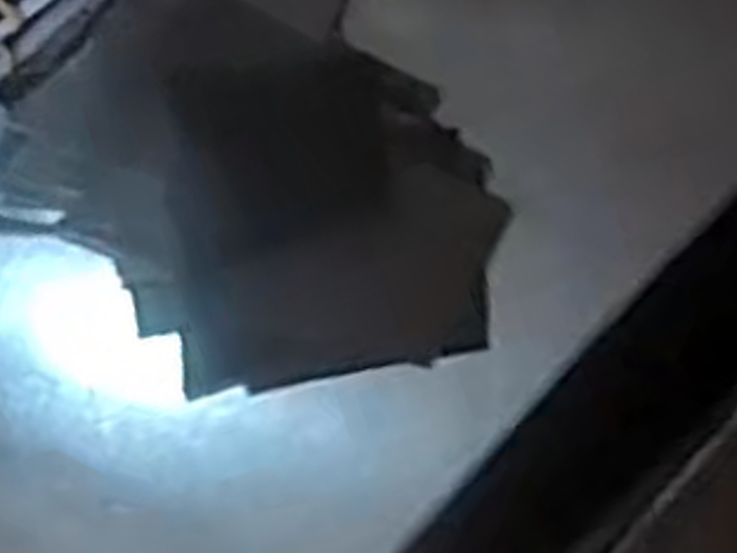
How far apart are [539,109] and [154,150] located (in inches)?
6.47

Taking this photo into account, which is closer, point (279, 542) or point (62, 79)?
point (279, 542)

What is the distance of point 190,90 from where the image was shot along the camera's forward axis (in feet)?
2.142

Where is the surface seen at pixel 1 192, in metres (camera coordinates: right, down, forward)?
(-0.155, -0.035, 0.640)

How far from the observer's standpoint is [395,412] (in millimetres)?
592

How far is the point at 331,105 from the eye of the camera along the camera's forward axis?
2.128 feet

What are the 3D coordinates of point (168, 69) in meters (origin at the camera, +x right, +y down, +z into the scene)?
(-0.087, -0.090, 0.658)

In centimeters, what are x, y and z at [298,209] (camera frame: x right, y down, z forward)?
(-2.9, -2.8, 62.7)

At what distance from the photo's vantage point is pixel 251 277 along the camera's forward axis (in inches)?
24.19

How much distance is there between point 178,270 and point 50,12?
5.48 inches

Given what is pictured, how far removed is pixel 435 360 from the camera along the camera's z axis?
600 millimetres

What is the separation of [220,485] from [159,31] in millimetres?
209

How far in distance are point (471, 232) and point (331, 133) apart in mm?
74

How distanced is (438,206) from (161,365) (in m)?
0.130

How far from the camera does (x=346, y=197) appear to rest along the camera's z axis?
629 millimetres

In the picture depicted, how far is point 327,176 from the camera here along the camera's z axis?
633mm

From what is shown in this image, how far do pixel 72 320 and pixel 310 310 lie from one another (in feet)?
0.312

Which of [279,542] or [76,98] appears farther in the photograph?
[76,98]

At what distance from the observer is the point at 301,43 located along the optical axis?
66.3 cm

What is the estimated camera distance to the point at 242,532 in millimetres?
572
